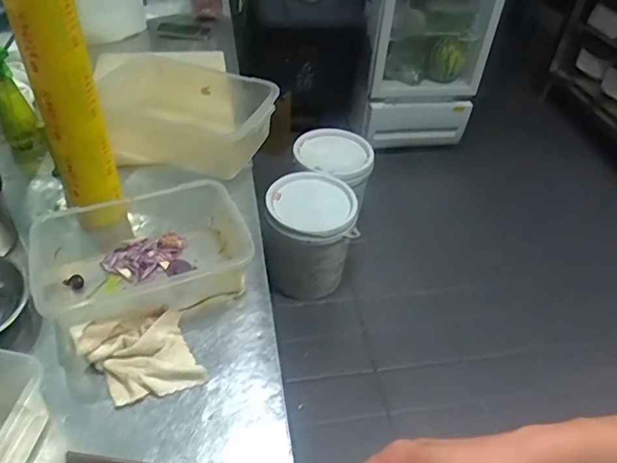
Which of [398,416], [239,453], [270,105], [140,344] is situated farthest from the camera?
[398,416]

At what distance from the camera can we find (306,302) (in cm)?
175.8

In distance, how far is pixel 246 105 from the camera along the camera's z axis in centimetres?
115.2

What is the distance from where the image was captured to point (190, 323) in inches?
30.66

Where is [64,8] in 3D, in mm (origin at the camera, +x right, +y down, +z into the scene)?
(-329, -302, 674)

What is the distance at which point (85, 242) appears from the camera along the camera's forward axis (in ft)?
2.997

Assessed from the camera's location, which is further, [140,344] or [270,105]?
[270,105]

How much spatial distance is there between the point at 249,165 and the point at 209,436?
0.600 metres

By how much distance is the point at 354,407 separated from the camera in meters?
1.504

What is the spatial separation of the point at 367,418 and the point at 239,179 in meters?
0.852

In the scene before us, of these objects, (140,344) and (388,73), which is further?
(388,73)

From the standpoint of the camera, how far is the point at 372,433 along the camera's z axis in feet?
4.788

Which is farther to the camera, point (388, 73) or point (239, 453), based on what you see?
point (388, 73)

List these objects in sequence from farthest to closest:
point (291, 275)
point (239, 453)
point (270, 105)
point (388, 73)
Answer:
point (388, 73)
point (291, 275)
point (270, 105)
point (239, 453)

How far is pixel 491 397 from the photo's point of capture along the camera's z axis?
1.608 m

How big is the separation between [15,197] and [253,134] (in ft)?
1.677

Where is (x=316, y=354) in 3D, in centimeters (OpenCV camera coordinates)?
(2.8, 42.3, 171.6)

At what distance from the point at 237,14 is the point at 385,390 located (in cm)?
165.4

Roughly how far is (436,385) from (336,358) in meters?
0.330

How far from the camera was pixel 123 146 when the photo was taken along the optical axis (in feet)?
3.351

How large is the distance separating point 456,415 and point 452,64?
1.395 metres

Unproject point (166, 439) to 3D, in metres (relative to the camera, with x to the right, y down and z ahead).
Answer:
(-0.182, 0.266, 0.639)

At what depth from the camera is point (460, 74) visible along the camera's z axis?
212.7 centimetres
